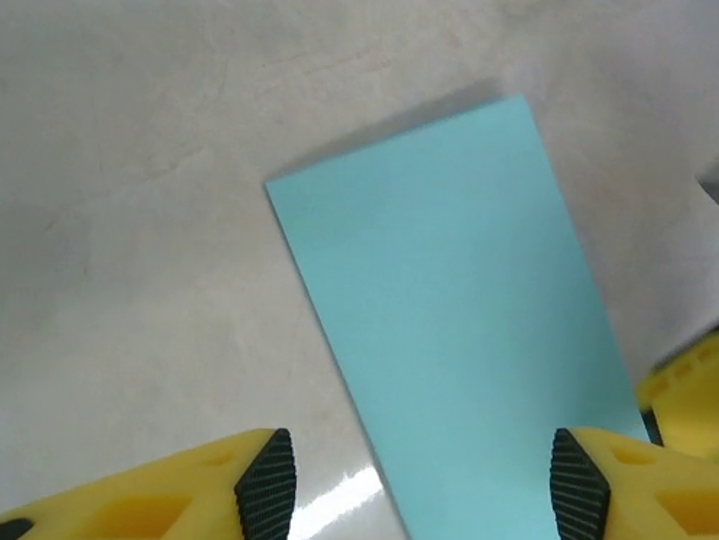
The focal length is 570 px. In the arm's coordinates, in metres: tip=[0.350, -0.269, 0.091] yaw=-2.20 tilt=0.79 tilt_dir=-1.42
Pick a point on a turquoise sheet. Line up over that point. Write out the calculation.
Turquoise sheet: at (436, 251)
Going straight down, the gripper lands at: (259, 390)
Gap right in the image ≈ 0.058 m
Gap up in the image ≈ 0.039 m
Image right, in the arm's axes = (cos(yaw), sin(yaw)) = (cos(-2.20), sin(-2.20)) = (-0.589, -0.808)
Image up, in the arm's axes = (-sin(yaw), cos(yaw)) = (0.808, -0.589)
Move = gap right × image right + gap up × image up = 0.058 × (-0.589, -0.808) + 0.039 × (0.808, -0.589) = (-0.003, -0.070) m
Target = tip + move = (0.350, -0.269) + (-0.003, -0.070) = (0.347, -0.339) m
Distance to move = √((-0.003)² + (-0.070)²) = 0.070 m
Lined up before the move (within 0.02 m)? 0.070 ≥ 0.02, so no
